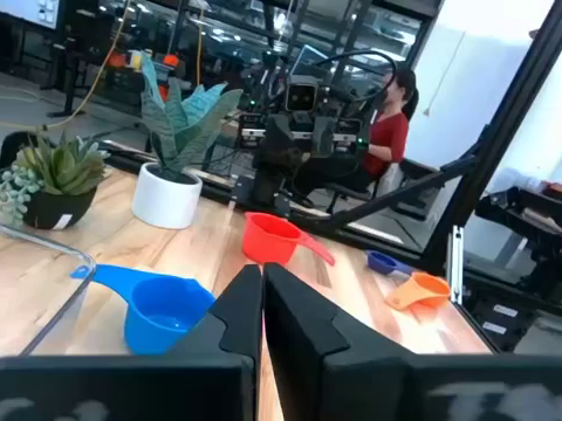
Putting the red measuring cup at (273, 237) into the spot the blue cup at (169, 302) currently occupies means moving it which way in the image, left or right? -> left
Starting at the red measuring cup at (273, 237) in the picture, which horizontal direction leads toward the blue cup at (169, 302), right or left? -> left
Should the photographer's focus distance for the red measuring cup at (273, 237) be set farther or nearer compared with that for the blue cup at (169, 302)? -> farther
If a flash went off at the camera, which object would its light reach first, the red measuring cup at (273, 237) or the blue cup at (169, 302)? -> the blue cup
